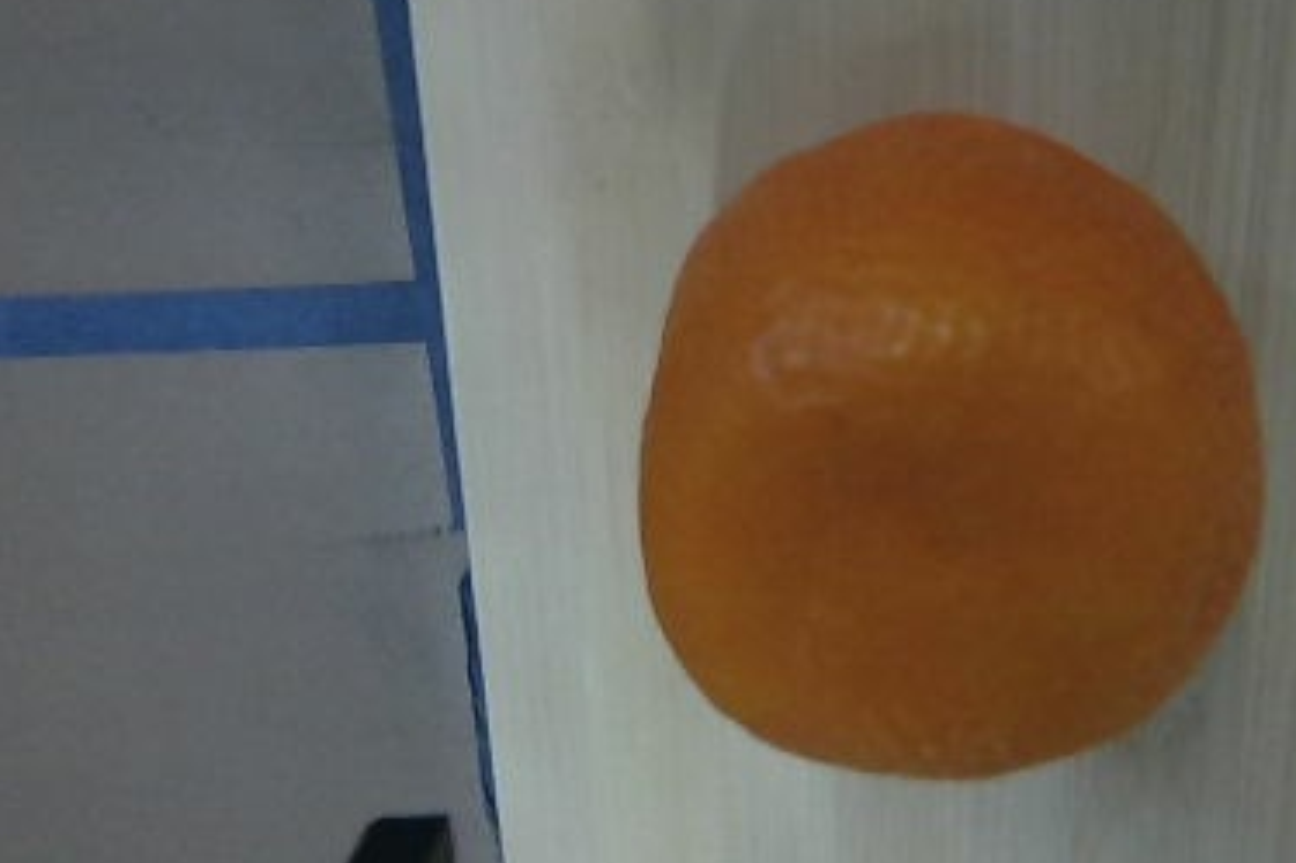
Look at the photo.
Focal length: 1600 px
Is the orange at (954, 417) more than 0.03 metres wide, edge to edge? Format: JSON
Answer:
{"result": true}
